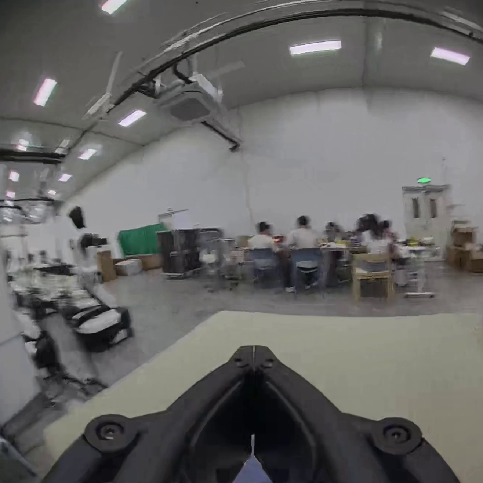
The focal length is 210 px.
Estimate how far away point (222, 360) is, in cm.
92.1
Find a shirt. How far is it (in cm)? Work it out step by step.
Pixel: (302, 237)
Edge pixels: (286, 238), (317, 237)
Size in the image = √((317 - 286)² + (238 - 237)²) = 31 px
Physical size ≈ 48.1 cm
Depth = focal length × physical size / size in the image = 210 × 48.1 / 31 = 325.8 cm
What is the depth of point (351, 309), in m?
2.54
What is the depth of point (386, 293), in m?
2.91
